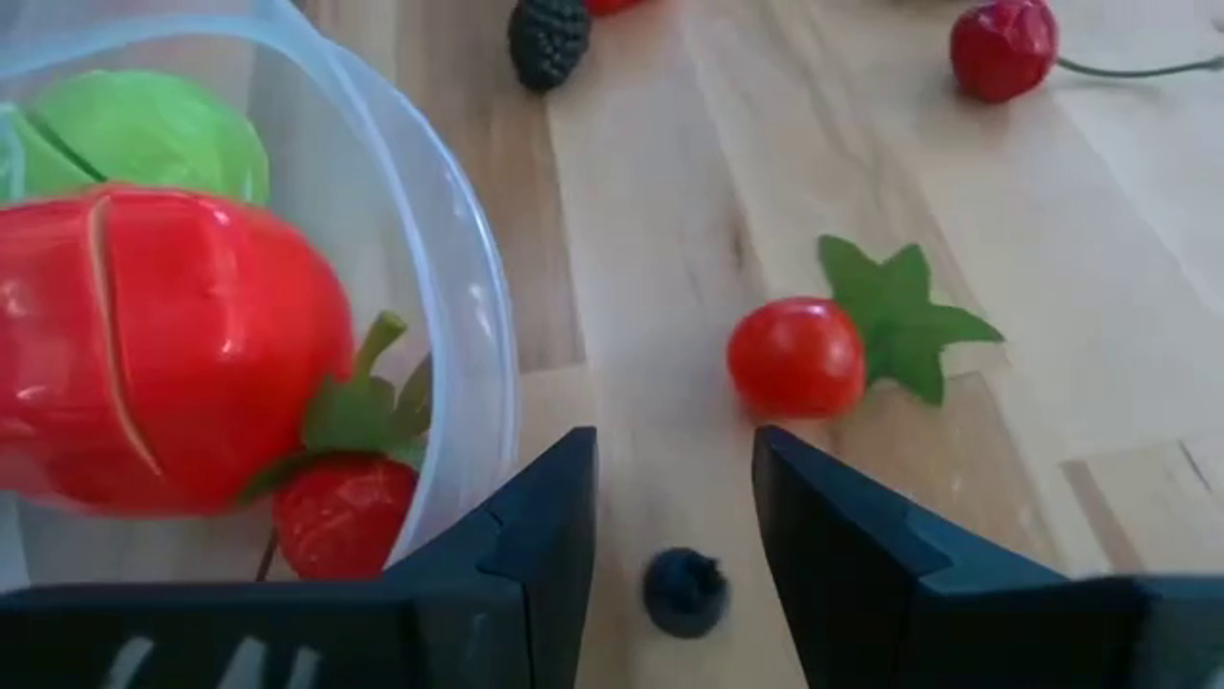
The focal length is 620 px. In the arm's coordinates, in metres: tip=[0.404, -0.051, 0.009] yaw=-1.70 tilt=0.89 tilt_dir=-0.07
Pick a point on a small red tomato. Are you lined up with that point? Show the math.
Small red tomato: at (798, 358)
Where the gripper would land if lowered straight down: (685, 479)
Gap right in the picture ≈ 0.022 m
Gap up in the picture ≈ 0.017 m
Picture right, in the arm's axes = (cos(yaw), sin(yaw)) = (cos(-1.70), sin(-1.70)) = (-0.129, -0.992)
Picture up, in the arm's axes = (-sin(yaw), cos(yaw)) = (0.992, -0.129)
Move = gap right · picture right + gap up · picture up = 0.022 · (-0.129, -0.992) + 0.017 · (0.992, -0.129) = (0.014, -0.024) m
Goal = tip + move = (0.404, -0.051) + (0.014, -0.024) = (0.418, -0.075) m
Length of the move = √(0.014² + (-0.024)²) = 0.028 m
Lined up (within 0.02 m)? 0.028 ≥ 0.02, so no
